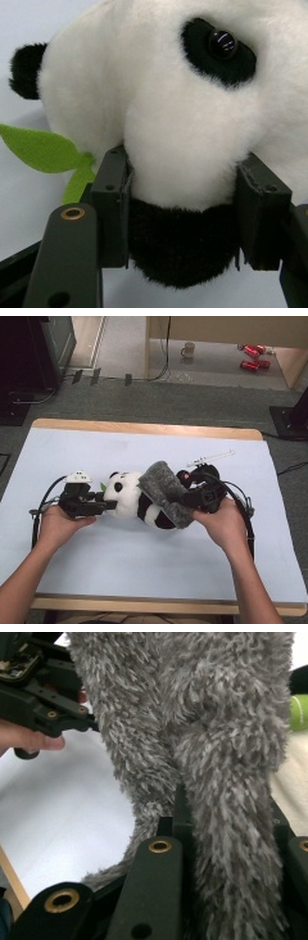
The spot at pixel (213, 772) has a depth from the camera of 7cm.
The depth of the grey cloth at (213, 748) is 7cm.
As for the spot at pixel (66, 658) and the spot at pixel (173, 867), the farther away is the spot at pixel (66, 658).
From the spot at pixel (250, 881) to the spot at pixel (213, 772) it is 3cm.
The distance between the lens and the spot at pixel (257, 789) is 7cm.
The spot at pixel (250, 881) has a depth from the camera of 6cm.
